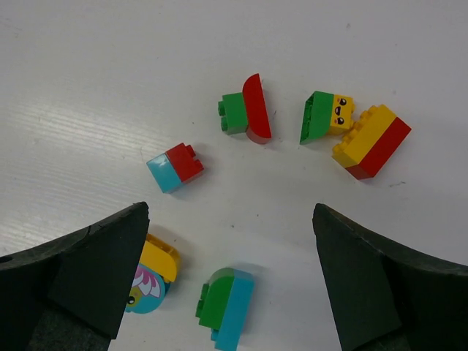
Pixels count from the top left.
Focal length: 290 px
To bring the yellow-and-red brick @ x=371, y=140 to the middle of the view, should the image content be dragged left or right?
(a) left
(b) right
a
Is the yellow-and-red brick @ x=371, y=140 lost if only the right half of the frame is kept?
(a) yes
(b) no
b
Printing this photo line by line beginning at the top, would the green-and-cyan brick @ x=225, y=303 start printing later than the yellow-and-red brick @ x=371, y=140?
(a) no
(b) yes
b
